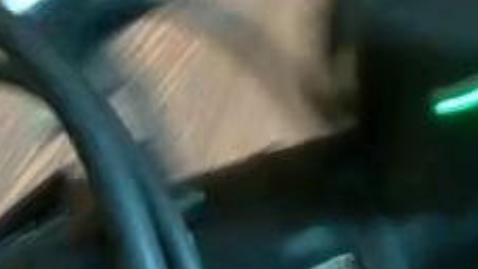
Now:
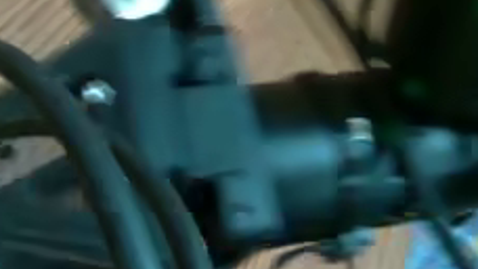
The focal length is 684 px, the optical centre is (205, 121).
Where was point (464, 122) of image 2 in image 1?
moved
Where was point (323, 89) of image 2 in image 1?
moved
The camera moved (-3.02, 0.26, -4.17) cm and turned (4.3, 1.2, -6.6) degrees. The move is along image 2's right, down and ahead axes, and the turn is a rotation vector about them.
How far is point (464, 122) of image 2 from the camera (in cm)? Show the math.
In image 1: it moved, so can't triangulate
Depth by eye ≈ 21.8 cm
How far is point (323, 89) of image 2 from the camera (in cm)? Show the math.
In image 1: it moved, so can't triangulate
Depth by eye ≈ 22.3 cm
